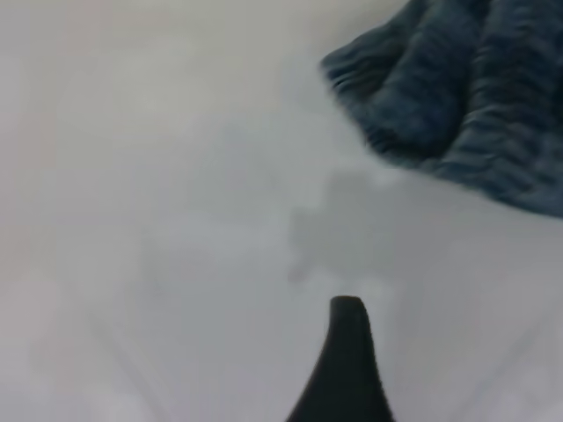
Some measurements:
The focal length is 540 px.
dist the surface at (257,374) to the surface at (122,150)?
Looks like 16.5 cm.
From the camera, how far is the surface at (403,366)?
32.7 cm, roughly.
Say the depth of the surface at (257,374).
I'd say 34.7 cm.
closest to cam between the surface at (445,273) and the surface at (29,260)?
Looks like the surface at (445,273).
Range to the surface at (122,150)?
The surface at (122,150) sits about 33.5 cm away.
